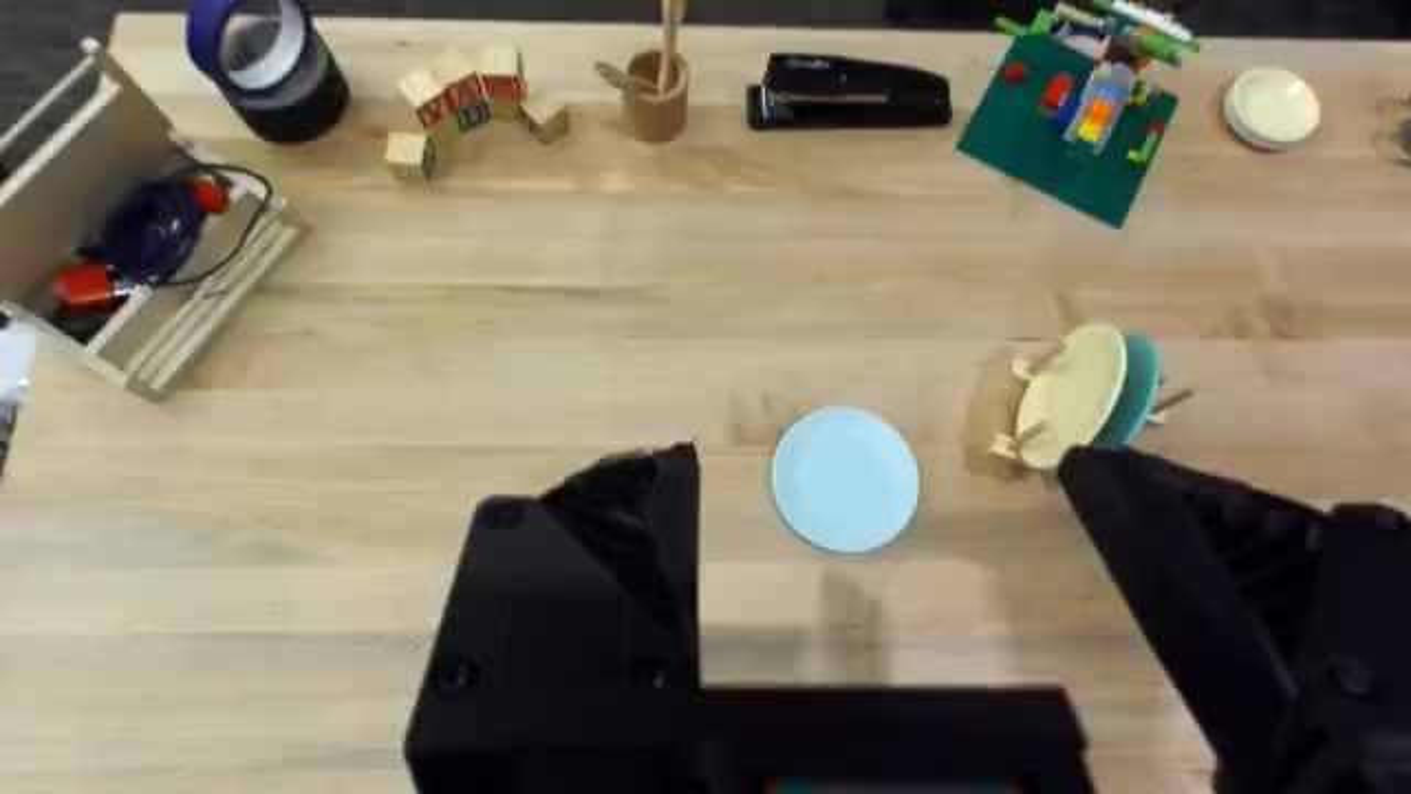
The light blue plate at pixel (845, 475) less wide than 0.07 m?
No
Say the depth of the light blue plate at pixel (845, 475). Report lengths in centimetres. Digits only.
62.9
